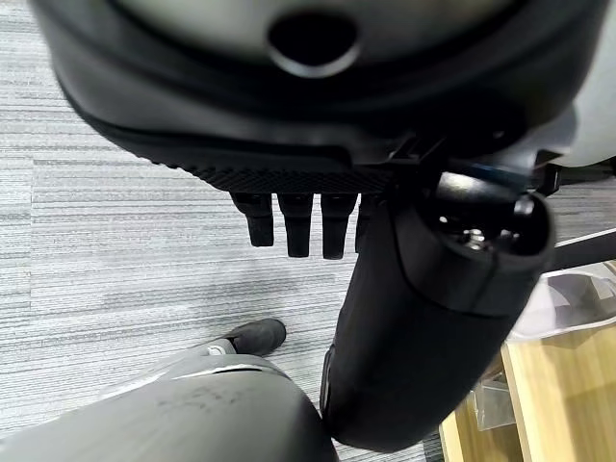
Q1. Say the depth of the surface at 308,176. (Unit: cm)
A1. ~7.7 cm

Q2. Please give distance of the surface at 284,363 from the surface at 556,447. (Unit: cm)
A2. ~41.9 cm

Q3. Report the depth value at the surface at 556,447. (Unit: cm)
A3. ~35.3 cm

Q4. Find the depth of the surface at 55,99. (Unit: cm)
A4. ~55.1 cm

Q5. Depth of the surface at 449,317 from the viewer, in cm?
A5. ~5.6 cm

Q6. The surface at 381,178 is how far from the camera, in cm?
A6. ~7.1 cm

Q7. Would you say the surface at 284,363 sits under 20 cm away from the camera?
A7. no

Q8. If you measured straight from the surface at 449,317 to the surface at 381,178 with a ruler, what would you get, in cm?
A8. ~3.5 cm

